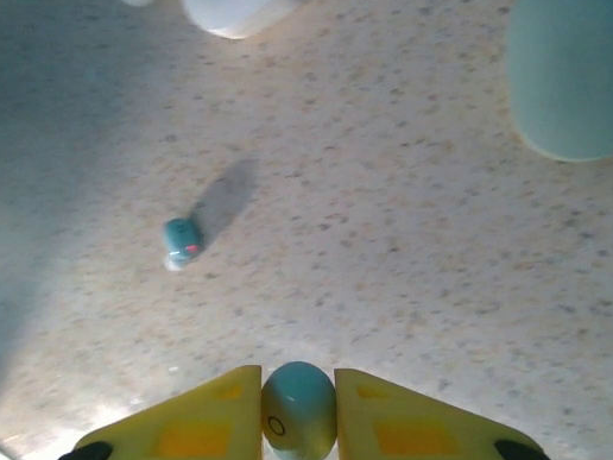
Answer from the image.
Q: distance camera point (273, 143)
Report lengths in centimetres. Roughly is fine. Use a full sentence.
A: From the viewpoint of this photo, point (273, 143) is 21 centimetres away.
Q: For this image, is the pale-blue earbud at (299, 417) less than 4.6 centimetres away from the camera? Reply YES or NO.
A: NO
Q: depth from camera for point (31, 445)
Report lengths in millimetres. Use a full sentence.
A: From the viewpoint of this photo, point (31, 445) is 334 millimetres away.
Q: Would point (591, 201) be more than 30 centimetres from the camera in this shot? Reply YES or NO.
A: NO
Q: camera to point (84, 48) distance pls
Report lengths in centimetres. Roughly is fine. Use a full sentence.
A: Along the camera's viewing axis, point (84, 48) is 26 centimetres out.
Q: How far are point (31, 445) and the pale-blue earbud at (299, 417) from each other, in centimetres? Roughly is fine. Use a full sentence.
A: As the crow flies, point (31, 445) to the pale-blue earbud at (299, 417) is 34 centimetres.
